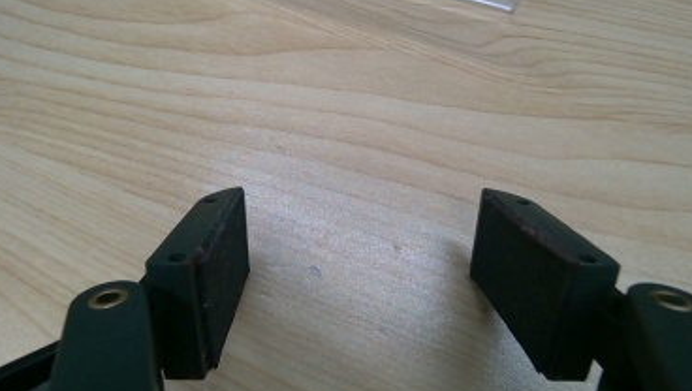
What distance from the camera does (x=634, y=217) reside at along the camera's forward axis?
0.116 meters

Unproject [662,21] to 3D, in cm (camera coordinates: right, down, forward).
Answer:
(11.8, -6.5, 15.8)

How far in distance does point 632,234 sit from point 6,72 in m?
0.203

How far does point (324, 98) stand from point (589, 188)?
0.083 metres

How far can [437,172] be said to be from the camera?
121 millimetres

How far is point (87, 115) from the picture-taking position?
12.8 cm

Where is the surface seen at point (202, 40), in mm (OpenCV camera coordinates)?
(-52, -56, 146)

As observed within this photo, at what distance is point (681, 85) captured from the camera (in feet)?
0.464

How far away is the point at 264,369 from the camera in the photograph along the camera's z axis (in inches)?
3.64

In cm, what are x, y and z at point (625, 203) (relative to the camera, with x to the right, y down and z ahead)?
(7.8, 0.2, 11.8)

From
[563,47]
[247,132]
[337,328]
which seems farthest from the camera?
[563,47]

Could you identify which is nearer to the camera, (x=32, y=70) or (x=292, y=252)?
(x=292, y=252)

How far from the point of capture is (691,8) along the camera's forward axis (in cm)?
16.2

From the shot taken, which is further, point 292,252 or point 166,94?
point 166,94

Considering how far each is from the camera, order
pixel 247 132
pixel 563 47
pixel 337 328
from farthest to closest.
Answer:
1. pixel 563 47
2. pixel 247 132
3. pixel 337 328

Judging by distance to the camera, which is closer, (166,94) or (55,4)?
(166,94)

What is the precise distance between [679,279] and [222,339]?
11.3 cm

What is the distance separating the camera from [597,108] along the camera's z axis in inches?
5.33

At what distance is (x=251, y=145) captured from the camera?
12.4 cm

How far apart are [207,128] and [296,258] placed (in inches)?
2.05

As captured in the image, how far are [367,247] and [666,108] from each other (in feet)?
0.361

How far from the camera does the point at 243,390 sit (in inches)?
3.54

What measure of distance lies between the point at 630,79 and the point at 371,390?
0.133 m
